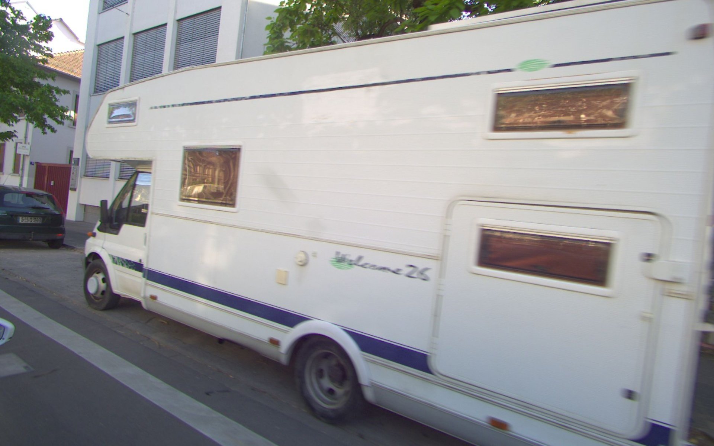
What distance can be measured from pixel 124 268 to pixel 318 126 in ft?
10.9

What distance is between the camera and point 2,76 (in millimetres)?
11941

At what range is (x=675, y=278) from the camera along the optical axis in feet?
5.78

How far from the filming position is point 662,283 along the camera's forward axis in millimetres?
1795

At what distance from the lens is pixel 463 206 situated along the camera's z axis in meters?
2.29

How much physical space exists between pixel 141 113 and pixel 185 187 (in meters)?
1.19

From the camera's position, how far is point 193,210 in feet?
12.1

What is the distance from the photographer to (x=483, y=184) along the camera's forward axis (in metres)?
2.26

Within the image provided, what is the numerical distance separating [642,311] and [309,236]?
7.03 ft

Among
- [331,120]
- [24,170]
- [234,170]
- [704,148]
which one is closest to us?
[704,148]

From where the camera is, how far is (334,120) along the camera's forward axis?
283 cm

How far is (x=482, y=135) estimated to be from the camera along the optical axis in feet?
7.42

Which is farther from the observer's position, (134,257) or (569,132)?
(134,257)

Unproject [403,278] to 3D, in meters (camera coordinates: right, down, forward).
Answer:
(0.31, 0.30, 2.49)

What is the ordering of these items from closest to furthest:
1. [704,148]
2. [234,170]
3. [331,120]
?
[704,148]
[331,120]
[234,170]

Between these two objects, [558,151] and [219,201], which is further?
[219,201]

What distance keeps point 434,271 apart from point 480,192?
1.83ft

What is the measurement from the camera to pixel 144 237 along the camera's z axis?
4399mm

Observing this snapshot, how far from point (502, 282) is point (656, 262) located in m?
0.72

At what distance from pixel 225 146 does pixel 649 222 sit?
3.24 m

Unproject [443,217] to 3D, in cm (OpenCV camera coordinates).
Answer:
(54, -9, 236)

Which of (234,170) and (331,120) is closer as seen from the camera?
(331,120)

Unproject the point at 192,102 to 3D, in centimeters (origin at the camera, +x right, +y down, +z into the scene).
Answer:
(-170, -129, 376)
